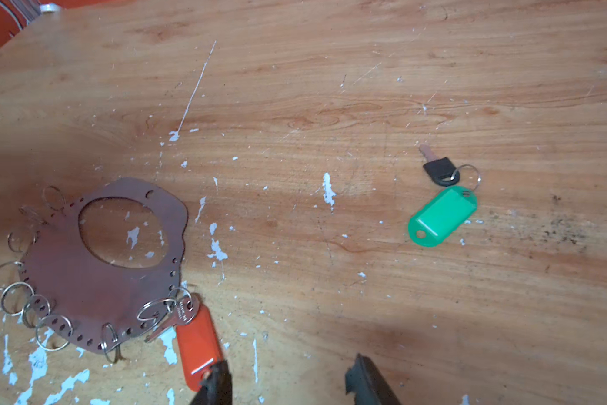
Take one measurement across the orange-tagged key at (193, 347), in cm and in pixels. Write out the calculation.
Real size ≈ 2.5 cm
Edges: (179, 351), (219, 342)
Size in pixels = √((219 - 179)² + (351 - 342)²) = 41 px
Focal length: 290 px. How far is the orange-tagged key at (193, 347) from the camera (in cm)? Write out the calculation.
Distance from the camera = focal length · real size / size in pixels = 290 · 2.5 / 41 = 17.7 cm
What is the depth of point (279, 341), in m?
0.17
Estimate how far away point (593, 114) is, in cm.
20.1
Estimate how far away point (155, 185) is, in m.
0.26
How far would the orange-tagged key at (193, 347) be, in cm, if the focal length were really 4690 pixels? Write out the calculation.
Distance from the camera = focal length · real size / size in pixels = 4690 · 2.5 / 41 = 286.0 cm
